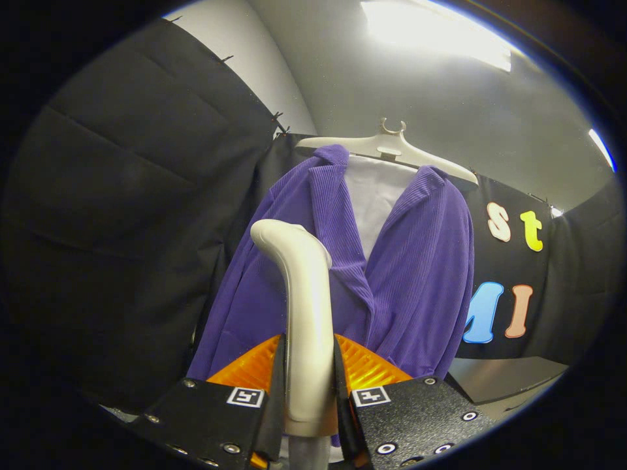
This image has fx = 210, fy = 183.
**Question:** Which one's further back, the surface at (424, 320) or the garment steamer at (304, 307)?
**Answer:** surface at (424, 320)

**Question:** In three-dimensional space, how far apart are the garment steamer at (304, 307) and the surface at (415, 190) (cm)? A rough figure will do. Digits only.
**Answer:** 25

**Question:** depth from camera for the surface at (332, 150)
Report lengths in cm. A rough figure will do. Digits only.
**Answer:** 34

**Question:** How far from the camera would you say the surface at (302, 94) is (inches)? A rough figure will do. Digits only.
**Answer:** 89

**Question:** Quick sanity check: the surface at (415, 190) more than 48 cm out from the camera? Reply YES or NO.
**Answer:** NO

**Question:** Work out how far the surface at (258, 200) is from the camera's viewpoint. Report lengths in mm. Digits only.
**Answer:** 922

